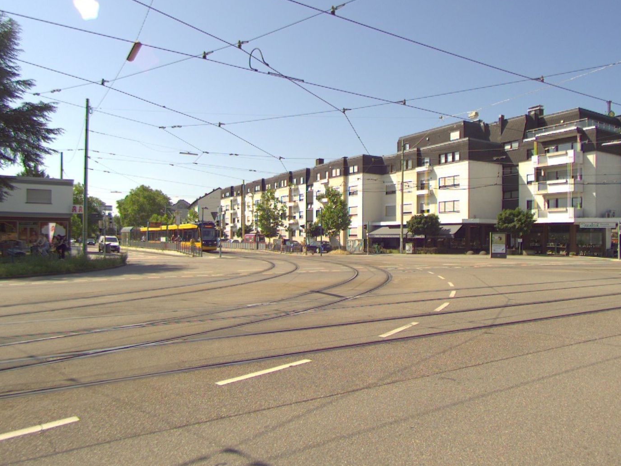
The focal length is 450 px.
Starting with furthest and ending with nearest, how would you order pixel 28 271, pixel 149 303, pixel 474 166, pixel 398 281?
pixel 474 166
pixel 28 271
pixel 398 281
pixel 149 303

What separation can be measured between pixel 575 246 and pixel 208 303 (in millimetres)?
47549

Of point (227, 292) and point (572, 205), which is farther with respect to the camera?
point (572, 205)

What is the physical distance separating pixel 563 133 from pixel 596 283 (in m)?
38.0

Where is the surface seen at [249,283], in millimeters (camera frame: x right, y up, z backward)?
(-1973, -1587, -14340)

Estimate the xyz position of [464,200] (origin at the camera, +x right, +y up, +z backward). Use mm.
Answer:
(17141, 3522, -50898)

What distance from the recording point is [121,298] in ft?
35.7

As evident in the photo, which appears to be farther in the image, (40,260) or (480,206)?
(480,206)

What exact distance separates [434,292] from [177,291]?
7.21m

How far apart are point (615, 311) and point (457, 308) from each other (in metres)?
3.21

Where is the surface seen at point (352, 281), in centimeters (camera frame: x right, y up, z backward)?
(142, -162, -1560)

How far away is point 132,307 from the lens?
31.0 ft

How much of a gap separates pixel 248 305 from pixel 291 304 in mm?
993

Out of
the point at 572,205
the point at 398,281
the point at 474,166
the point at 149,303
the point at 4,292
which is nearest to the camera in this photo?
the point at 149,303

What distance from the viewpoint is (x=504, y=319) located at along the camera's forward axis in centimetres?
885

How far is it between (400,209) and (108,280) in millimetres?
38988

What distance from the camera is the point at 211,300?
10.8 m

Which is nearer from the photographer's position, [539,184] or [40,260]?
[40,260]

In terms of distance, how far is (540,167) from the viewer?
5000 centimetres

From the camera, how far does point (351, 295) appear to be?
1204cm

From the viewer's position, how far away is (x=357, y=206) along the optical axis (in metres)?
60.9

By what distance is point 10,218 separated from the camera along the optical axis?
139ft

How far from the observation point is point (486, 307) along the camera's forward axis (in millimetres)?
10151
